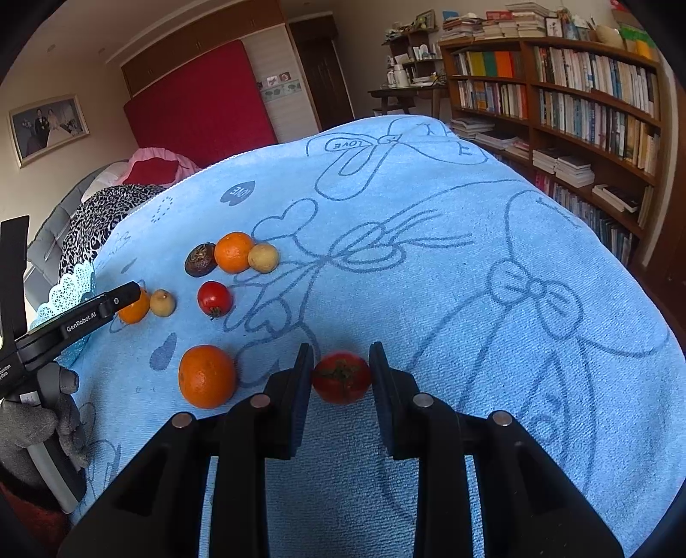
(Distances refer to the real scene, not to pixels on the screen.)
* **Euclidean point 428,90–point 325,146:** 1.790 m
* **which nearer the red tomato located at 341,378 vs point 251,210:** the red tomato located at 341,378
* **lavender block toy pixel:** not found
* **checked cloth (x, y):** not found
